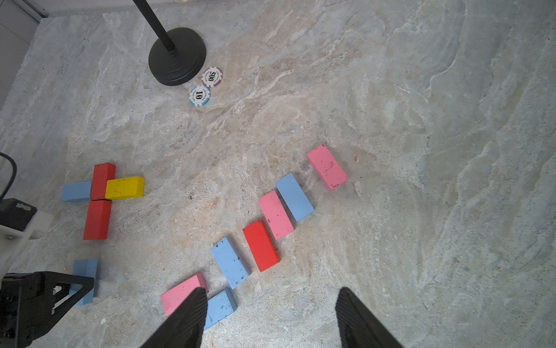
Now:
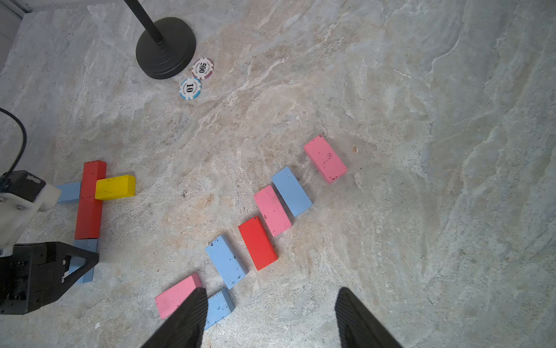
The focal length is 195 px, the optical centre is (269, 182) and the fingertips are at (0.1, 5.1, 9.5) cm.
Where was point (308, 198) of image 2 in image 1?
[310, 204]
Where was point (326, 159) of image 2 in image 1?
[328, 167]
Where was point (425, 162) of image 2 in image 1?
[422, 173]
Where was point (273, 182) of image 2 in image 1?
[277, 187]
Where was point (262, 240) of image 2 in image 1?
[265, 243]
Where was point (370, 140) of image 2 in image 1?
[370, 151]
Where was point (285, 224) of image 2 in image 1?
[288, 228]
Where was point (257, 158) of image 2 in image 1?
[262, 164]
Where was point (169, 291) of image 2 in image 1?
[174, 289]
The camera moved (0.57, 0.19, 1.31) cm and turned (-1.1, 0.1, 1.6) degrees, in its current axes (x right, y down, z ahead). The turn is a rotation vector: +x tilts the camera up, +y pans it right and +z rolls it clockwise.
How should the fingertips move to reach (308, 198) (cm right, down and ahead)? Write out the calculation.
Match in image 1: (310, 204)
Lens distortion: small
With the camera's turn undone = (310, 204) rotated by (1.1, -0.1, -1.6) degrees = (310, 199)
Disparity in x = 310 - 308 = 2 px, too small to triangulate
Depth by eye ≈ 25.5 cm
Right of the camera ≈ 5.1 cm
Down from the camera ≈ 1.9 cm
From the fingertips = (right, down, depth) - fingertips = (5.1, 1.9, 25.5) - (0.1, 5.1, 9.5) = (5.0, -3.2, 16.0) cm
Between the fingers? no
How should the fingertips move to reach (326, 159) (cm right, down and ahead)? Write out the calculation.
Match in image 1: (328, 167)
Lens distortion: small
With the camera's turn undone = (328, 167) rotated by (1.1, -0.1, -1.6) degrees = (327, 162)
Disparity in y = 162 - 159 = 3 px, too small to triangulate
Depth by eye ≈ 26.1 cm
Right of the camera ≈ 7.5 cm
Down from the camera ≈ -2.9 cm
From the fingertips = (right, down, depth) - fingertips = (7.5, -2.9, 26.1) - (0.1, 5.1, 9.5) = (7.4, -8.0, 16.6) cm
Between the fingers? no
